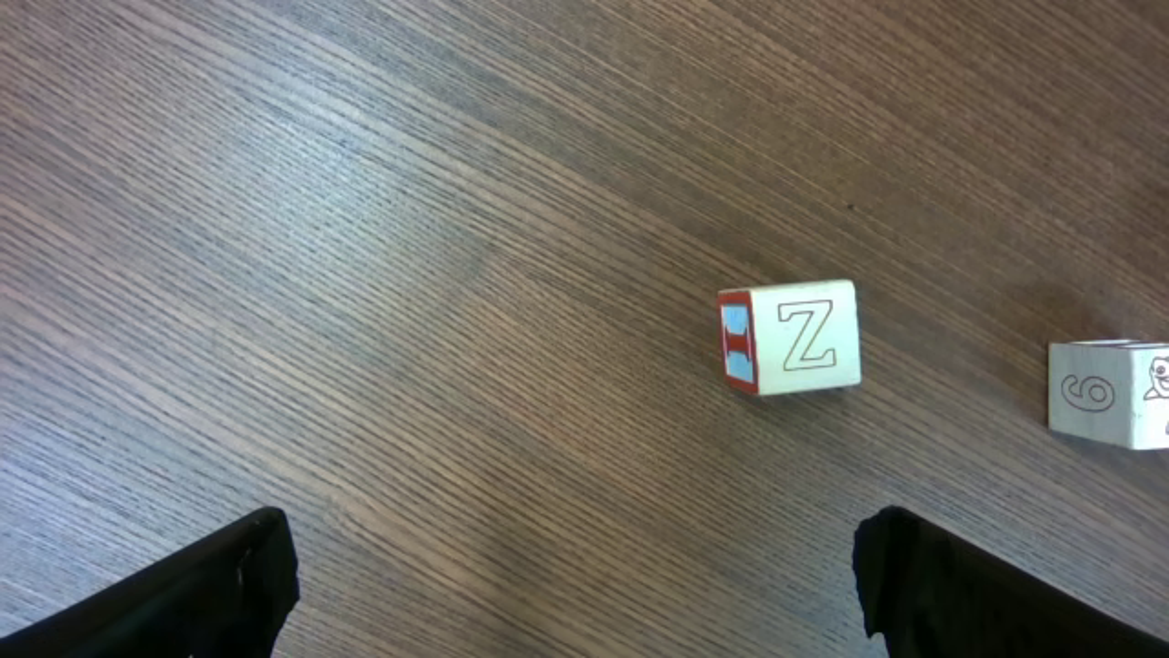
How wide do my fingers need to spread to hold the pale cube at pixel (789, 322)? Roughly 3.9 centimetres.
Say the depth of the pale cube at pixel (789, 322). 16.3 centimetres or so.
